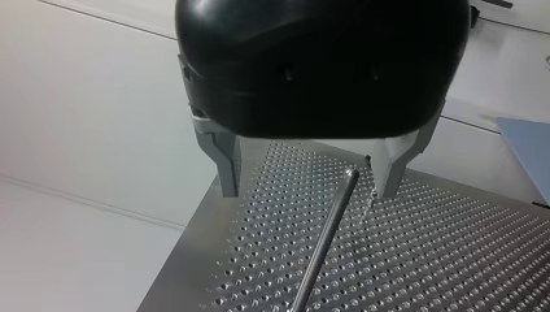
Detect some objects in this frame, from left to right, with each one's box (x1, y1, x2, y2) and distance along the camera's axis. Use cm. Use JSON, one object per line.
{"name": "metal rod", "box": [291, 169, 359, 312], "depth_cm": 30.5}
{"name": "blue board", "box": [497, 118, 550, 204], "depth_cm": 112.3}

